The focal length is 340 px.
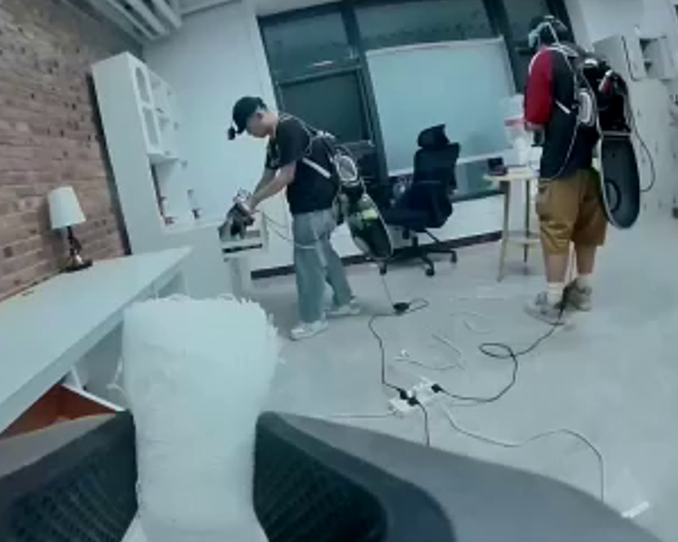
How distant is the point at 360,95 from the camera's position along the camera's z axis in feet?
11.405

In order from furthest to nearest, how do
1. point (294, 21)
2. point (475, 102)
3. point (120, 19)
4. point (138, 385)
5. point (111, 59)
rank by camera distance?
point (475, 102)
point (294, 21)
point (120, 19)
point (111, 59)
point (138, 385)

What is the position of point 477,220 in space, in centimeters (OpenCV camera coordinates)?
(144.0, -49.3, 370.0)

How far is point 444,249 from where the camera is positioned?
331.5cm

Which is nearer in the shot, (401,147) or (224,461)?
(224,461)

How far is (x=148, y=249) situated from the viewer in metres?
1.962

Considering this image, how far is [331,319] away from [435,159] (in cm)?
173.2

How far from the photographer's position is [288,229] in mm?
3409

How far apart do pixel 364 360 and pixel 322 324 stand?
458mm

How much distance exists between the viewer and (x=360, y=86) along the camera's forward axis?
3.438 metres

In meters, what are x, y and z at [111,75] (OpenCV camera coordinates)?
(-1.311, -1.246, 1.594)

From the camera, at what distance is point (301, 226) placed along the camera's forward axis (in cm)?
198.4

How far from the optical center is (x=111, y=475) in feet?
0.257

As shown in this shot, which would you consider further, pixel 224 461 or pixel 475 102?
pixel 475 102

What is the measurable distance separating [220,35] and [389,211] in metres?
2.332

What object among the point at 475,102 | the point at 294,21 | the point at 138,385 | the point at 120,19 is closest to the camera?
the point at 138,385

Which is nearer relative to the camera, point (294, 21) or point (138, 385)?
point (138, 385)

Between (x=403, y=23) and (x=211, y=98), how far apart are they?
2218mm

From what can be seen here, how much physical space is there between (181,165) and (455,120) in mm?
2870

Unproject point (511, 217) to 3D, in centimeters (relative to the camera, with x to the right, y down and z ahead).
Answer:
(144.0, -40.5, 293.7)

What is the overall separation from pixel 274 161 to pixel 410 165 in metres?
2.232

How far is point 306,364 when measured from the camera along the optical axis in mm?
1873

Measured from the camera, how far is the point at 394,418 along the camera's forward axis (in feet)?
4.609
